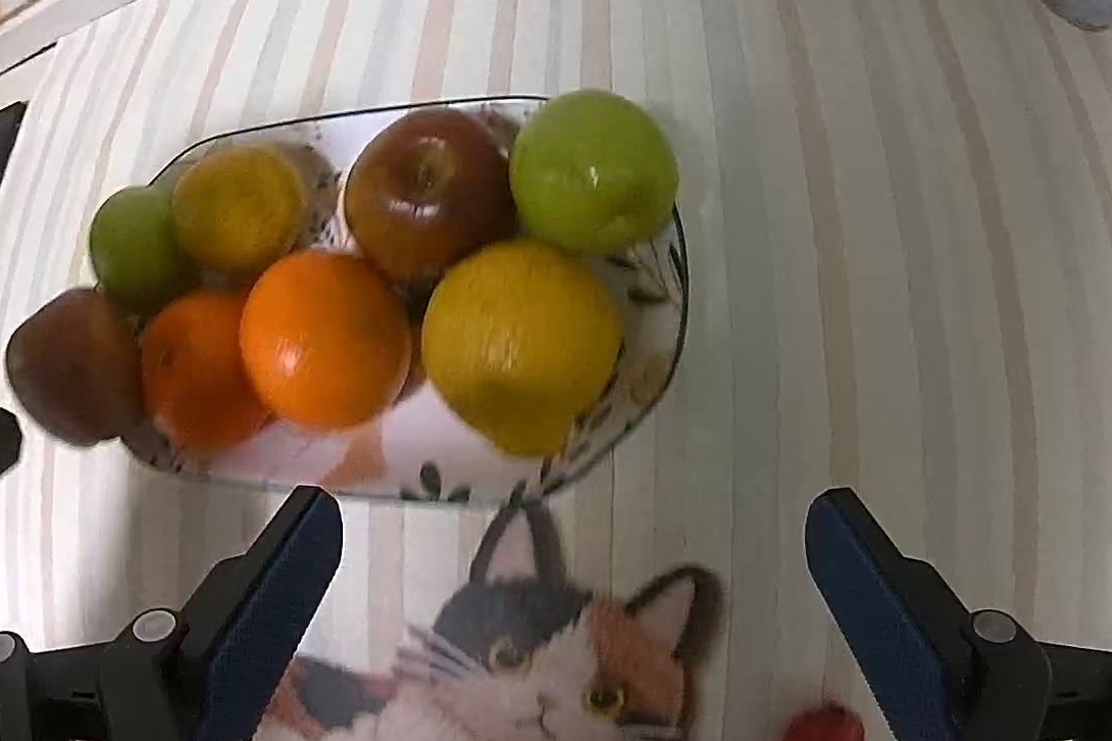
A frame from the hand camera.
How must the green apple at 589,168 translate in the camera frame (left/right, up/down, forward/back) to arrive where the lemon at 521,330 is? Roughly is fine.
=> left by 1 in, then down by 2 in, then back by 0 in
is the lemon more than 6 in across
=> no
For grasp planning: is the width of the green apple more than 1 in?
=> yes
